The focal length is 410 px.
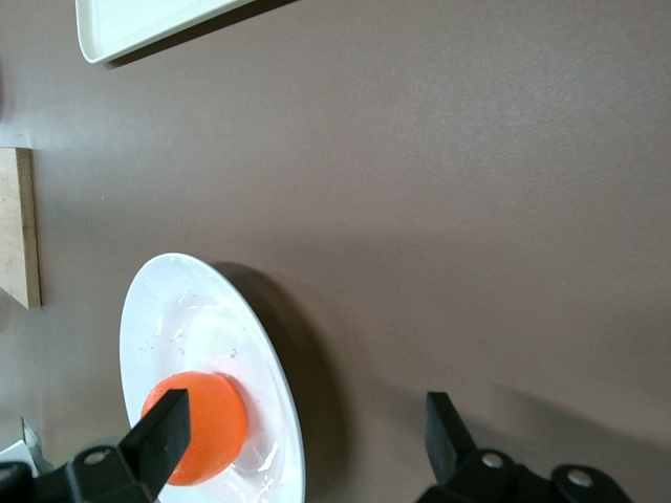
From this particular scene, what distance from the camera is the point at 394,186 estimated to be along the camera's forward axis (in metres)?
0.206

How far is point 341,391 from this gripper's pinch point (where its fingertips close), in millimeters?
82

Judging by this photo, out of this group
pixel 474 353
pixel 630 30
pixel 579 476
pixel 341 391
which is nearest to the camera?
pixel 579 476

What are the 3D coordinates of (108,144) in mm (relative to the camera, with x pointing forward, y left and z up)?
(408, 233, 111)

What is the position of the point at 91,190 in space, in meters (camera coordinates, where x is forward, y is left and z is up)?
(0.443, 0.271, 0.069)

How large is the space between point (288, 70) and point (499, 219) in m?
0.155

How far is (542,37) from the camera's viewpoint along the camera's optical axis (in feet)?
0.518

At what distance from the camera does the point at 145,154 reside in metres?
0.363

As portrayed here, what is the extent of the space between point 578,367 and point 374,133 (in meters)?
0.142

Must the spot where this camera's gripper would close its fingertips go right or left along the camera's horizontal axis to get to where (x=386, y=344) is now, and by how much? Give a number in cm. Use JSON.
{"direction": "right", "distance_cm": 3.7}

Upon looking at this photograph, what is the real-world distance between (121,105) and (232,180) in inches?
7.29

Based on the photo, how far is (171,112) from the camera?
32.9cm

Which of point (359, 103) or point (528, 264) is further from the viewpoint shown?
point (359, 103)

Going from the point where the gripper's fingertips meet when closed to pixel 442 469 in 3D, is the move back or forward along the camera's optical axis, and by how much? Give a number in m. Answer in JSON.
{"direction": "back", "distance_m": 0.040}

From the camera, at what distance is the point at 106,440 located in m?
0.487

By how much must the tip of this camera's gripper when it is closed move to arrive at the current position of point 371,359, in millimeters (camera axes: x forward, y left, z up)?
(62, -29, 0)

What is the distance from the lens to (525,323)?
0.172m

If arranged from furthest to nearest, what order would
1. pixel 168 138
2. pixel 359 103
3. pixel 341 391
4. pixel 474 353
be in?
pixel 168 138 → pixel 341 391 → pixel 359 103 → pixel 474 353

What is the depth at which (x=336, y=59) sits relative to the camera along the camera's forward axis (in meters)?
0.222

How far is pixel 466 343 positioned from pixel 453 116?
4.12 inches

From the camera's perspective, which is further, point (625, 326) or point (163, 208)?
point (163, 208)

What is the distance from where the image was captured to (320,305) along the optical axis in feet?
0.806

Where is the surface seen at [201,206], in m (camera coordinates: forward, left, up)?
(0.315, 0.106, 0.036)

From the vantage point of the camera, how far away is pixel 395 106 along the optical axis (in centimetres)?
20.2

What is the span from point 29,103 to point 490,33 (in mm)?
625

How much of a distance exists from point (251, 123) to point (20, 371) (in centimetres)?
73.6

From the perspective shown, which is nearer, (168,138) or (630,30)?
(630,30)
